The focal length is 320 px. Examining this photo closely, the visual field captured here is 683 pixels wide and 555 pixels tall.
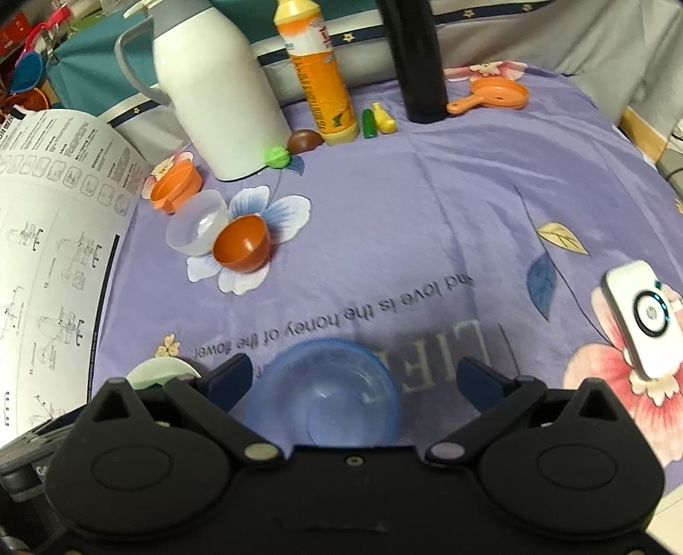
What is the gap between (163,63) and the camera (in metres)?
0.281

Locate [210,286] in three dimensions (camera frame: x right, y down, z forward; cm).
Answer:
(-16.4, 0.5, 34.1)

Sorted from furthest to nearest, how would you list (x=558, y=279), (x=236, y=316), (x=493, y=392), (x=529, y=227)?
(x=236, y=316) → (x=529, y=227) → (x=558, y=279) → (x=493, y=392)

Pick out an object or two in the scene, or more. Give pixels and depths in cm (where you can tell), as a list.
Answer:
- white charger puck (645, 318)
- blue bowl (325, 393): 24.3 cm

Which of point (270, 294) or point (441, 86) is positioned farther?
point (441, 86)

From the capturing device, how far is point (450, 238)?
0.949 feet

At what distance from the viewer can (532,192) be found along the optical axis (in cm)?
28.9

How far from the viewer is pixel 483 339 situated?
0.745ft

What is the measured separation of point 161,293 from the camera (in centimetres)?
36.1

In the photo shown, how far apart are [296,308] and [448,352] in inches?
5.66

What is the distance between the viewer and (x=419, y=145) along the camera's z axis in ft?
1.218

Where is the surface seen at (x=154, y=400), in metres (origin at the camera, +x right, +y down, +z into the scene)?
(-0.057, 0.034, 0.074)

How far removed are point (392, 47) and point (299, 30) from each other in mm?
123

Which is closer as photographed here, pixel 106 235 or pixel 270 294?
pixel 270 294

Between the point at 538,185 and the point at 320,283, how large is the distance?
10.05 inches

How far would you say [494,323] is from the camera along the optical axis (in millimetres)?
234

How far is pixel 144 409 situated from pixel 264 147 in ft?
1.427

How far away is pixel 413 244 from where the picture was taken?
0.975 feet
